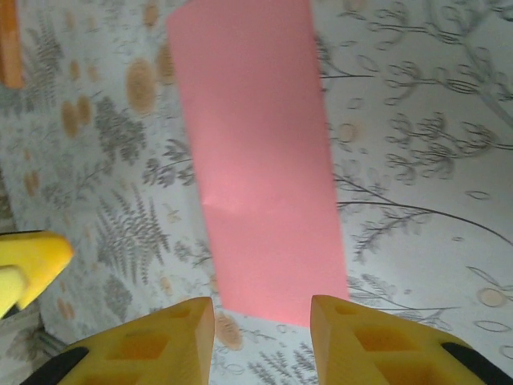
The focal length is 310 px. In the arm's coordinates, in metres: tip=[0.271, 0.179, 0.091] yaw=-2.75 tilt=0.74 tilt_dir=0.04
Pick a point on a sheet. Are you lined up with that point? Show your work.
Sheet: at (94, 156)
Going straight down, the gripper lands at: (365, 239)
Gap right in the image ≈ -0.278 m
Gap up in the image ≈ 0.029 m
Image right, in the arm's axes = (cos(yaw), sin(yaw)) = (cos(-2.75), sin(-2.75)) = (-0.924, -0.382)
Image up, in the arm's axes = (-sin(yaw), cos(yaw)) = (0.382, -0.924)
Move = gap right × image right + gap up × image up = -0.278 × (-0.924, -0.382) + 0.029 × (0.382, -0.924) = (0.268, 0.079) m
Goal = tip + move = (0.271, 0.179) + (0.268, 0.079) = (0.539, 0.258) m
Distance to move = √(0.268² + 0.079²) = 0.279 m
Lined up (within 0.02 m)? 0.279 ≥ 0.02, so no
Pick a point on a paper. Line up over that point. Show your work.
Paper: at (244, 58)
Going straight down, the gripper lands at: (365, 239)
Gap right in the image ≈ -0.072 m
Gap up in the image ≈ 0.093 m
Image right, in the arm's axes = (cos(yaw), sin(yaw)) = (cos(-2.75), sin(-2.75)) = (-0.924, -0.382)
Image up, in the arm's axes = (-sin(yaw), cos(yaw)) = (0.382, -0.924)
Move = gap right × image right + gap up × image up = -0.072 × (-0.924, -0.382) + 0.093 × (0.382, -0.924) = (0.102, -0.058) m
Goal = tip + move = (0.271, 0.179) + (0.102, -0.058) = (0.373, 0.121) m
Distance to move = √(0.102² + (-0.058)²) = 0.117 m
Lined up already (within 0.02 m)? 0.117 ≥ 0.02, so no
